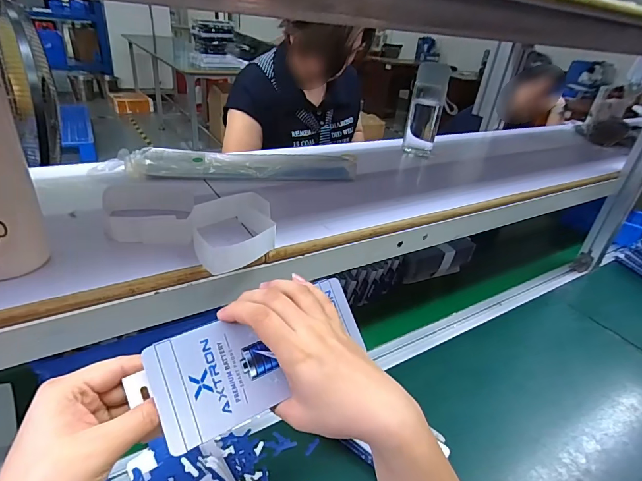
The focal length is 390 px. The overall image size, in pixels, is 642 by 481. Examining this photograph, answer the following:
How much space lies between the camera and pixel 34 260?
33.1cm

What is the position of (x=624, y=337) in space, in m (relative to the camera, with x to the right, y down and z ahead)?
(0.542, 0.172, 0.688)

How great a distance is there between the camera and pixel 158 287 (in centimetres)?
34.8

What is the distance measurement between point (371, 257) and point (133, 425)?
0.313 metres

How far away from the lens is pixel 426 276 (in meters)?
0.778

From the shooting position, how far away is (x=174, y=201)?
482 millimetres

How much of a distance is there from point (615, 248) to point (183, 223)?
43.30 inches

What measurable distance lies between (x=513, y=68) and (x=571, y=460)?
84.8 cm

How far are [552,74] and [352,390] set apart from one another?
1612mm

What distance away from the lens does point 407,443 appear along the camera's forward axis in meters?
0.268

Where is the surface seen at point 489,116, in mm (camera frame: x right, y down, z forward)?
(443, -327, 1013)

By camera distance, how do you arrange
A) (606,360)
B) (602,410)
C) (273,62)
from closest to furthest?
(602,410) → (606,360) → (273,62)

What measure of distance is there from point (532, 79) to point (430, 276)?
1133 millimetres

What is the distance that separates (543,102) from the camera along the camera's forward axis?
1.536m

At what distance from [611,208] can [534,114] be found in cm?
89.1

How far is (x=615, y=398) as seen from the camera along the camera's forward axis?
0.568m

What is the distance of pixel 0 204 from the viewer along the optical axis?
28.9 centimetres

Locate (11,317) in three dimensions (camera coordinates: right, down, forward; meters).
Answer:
(-0.234, 0.059, 0.292)

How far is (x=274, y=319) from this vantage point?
285mm

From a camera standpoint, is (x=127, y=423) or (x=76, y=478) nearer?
(x=76, y=478)

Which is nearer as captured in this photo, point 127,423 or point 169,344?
point 127,423

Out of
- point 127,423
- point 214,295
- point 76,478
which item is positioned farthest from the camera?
point 214,295

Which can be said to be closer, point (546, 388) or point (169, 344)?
point (169, 344)
